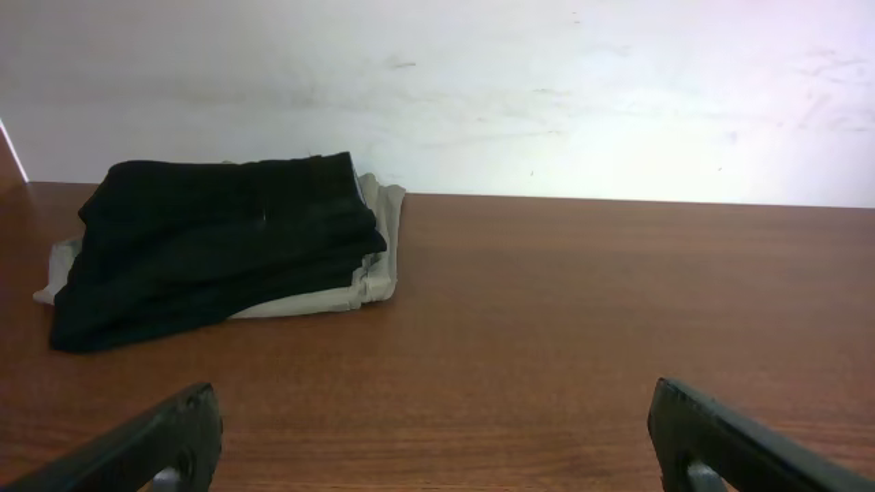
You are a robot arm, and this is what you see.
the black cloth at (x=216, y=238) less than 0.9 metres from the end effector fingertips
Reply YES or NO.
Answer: YES
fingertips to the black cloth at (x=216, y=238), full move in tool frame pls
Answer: left by 0.197 metres, down by 0.093 metres and forward by 0.283 metres
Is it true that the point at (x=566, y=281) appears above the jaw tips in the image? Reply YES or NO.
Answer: YES
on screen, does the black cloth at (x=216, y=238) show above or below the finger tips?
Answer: above
